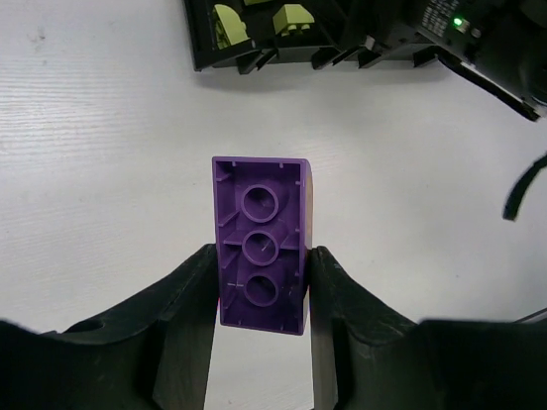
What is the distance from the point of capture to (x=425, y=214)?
497mm

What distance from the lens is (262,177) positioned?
131 millimetres

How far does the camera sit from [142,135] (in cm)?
36.6

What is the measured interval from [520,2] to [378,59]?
0.736 feet

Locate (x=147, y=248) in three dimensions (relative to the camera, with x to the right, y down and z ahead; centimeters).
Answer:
(-11.9, 4.1, 36.5)

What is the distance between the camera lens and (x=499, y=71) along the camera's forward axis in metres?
0.23

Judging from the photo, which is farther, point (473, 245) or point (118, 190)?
point (473, 245)

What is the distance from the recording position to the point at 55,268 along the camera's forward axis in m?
0.34

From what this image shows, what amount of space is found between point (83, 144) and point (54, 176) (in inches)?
1.50

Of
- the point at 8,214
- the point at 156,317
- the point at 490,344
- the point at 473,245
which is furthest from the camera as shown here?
the point at 473,245

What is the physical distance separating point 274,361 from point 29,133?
0.32 m

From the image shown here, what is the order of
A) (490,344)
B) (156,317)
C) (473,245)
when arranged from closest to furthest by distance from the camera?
(490,344) → (156,317) → (473,245)

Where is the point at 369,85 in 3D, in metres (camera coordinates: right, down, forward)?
(0.115, -0.144, 0.467)

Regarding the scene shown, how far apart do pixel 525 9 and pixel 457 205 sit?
348 mm

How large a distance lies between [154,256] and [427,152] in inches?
14.18

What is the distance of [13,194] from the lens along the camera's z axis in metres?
0.32

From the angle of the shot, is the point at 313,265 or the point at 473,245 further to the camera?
the point at 473,245

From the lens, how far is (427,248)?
0.50 metres

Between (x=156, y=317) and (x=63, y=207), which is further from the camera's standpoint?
(x=63, y=207)

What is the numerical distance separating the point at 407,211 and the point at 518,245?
0.22 meters

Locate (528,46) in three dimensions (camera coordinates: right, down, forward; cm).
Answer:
(14.2, -8.9, 21.3)

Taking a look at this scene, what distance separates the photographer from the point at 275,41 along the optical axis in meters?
0.34

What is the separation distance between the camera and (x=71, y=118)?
1.125 ft
